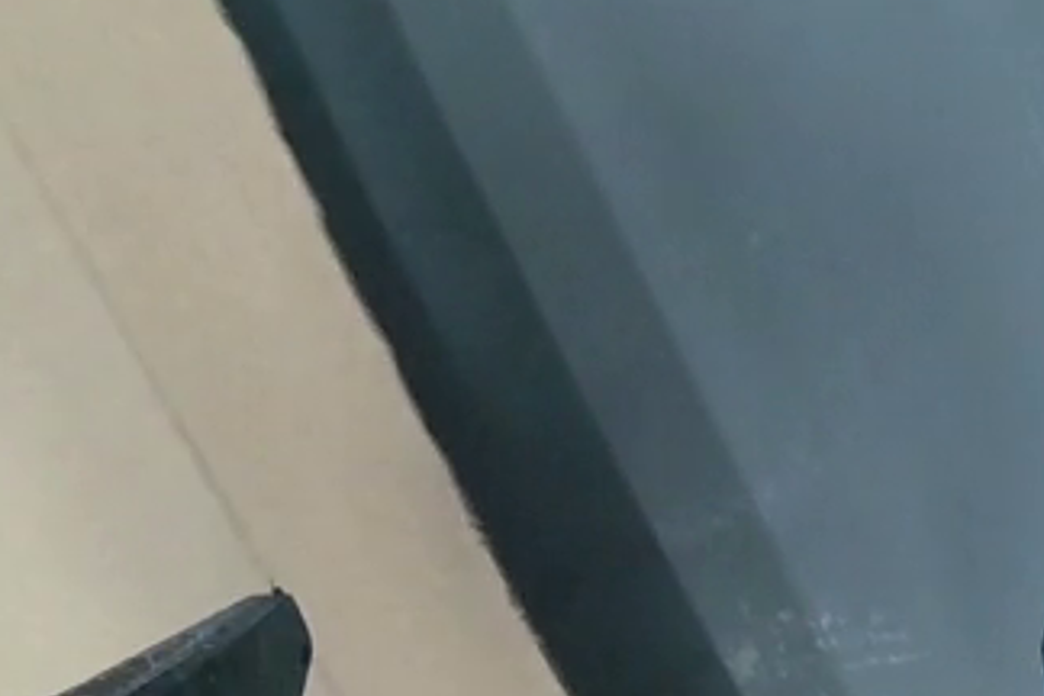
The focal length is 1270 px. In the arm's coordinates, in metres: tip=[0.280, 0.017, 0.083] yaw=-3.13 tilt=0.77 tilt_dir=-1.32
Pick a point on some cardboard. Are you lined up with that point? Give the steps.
Cardboard: pixel (37, 381)
Going straight down, the gripper lands at: (767, 517)
Error right in the picture ≈ -0.138 m
Error up in the picture ≈ 0.020 m
Picture right, in the arm's axes = (cos(yaw), sin(yaw)) = (cos(-3.13), sin(-3.13)) = (-1.000, -0.012)
Picture up, in the arm's axes = (-sin(yaw), cos(yaw)) = (0.012, -1.000)
Move = error right × picture right + error up × picture up = -0.138 × (-1.000, -0.012) + 0.020 × (0.012, -1.000) = (0.138, -0.018) m
Goal = tip + move = (0.280, 0.017) + (0.138, -0.018) = (0.418, -0.001) m
Distance to move = √(0.138² + (-0.018)²) = 0.139 m
Lined up (within 0.02 m)? 0.139 ≥ 0.02, so no
